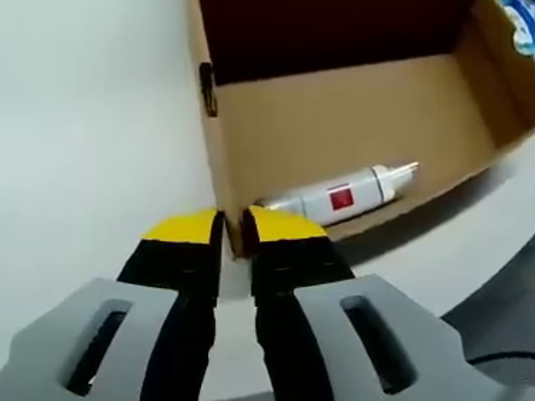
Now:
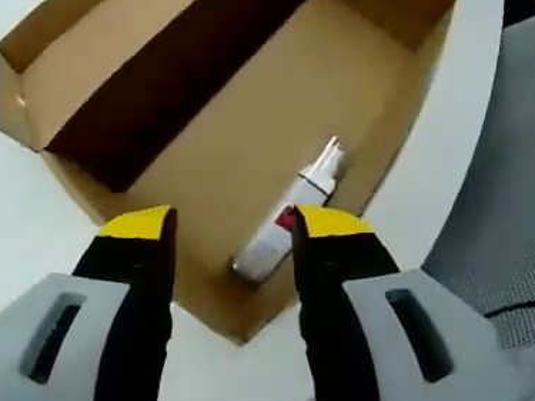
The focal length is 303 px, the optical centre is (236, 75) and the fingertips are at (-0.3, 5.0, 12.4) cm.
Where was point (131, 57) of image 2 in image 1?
out of view
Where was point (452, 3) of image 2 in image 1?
out of view
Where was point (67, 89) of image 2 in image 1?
out of view
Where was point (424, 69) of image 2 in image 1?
[495, 156]
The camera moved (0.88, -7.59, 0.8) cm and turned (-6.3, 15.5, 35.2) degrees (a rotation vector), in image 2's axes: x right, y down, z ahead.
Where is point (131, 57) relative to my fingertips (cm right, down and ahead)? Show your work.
Same point in image 1: out of view, so can't triangulate
Depth by eye ≈ 17.1 cm
Right of the camera ≈ -6.1 cm
Down from the camera ≈ -1.1 cm
Offset = (right, down, depth) - fingertips = (-6.1, -1.1, 17.1) - (-0.3, 5.0, 12.4) = (-5.8, -6.1, 4.7) cm
If I closed now, would that point be between the fingertips? no
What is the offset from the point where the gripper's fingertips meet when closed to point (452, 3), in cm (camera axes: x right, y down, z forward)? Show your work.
Same point in image 1: out of view, so can't triangulate
Depth by eye ≈ 20.4 cm
Right of the camera ≈ 18.5 cm
Down from the camera ≈ -6.2 cm
Offset = (right, down, depth) - fingertips = (18.5, -6.2, 20.4) - (-0.3, 5.0, 12.4) = (18.8, -11.2, 8.0) cm
If I closed now, would that point be between the fingertips? no
